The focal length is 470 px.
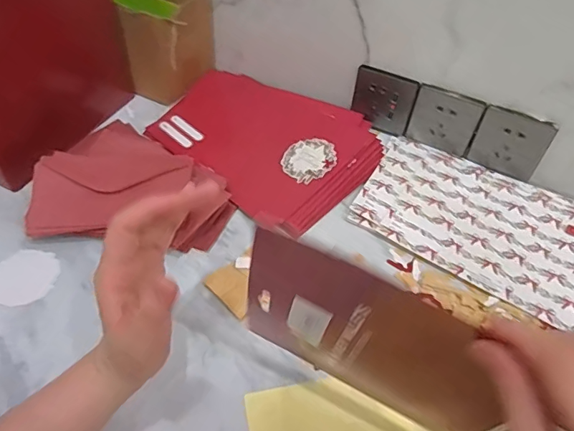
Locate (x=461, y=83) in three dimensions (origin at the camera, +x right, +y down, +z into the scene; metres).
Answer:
(0.215, -0.164, 0.584)

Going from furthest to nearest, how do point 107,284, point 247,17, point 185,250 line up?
1. point 247,17
2. point 185,250
3. point 107,284

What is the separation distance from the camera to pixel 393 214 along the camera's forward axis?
0.576 meters

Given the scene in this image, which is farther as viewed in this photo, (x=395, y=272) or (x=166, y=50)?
(x=166, y=50)

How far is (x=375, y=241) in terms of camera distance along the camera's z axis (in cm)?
55.9

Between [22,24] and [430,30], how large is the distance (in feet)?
1.542

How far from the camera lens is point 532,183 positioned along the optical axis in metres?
0.622

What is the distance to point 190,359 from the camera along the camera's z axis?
458 millimetres

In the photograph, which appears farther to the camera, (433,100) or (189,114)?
(189,114)

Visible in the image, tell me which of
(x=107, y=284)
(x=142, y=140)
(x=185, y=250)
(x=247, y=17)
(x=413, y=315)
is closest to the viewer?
(x=107, y=284)

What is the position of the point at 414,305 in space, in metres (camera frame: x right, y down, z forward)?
(0.124, 0.087, 0.470)

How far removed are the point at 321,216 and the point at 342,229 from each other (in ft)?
0.101

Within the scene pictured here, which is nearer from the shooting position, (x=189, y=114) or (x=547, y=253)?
(x=547, y=253)

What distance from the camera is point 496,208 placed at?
595 millimetres

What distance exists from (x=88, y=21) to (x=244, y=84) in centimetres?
24.0

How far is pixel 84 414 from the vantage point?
34.7cm

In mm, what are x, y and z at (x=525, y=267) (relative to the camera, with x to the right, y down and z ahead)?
(267, 58, 541)

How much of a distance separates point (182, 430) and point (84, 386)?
0.113 m

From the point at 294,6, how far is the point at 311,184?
0.242 m

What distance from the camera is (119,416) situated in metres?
0.423

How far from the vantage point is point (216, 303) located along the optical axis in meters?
0.502

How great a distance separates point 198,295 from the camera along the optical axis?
0.502m

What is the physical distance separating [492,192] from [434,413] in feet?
0.994
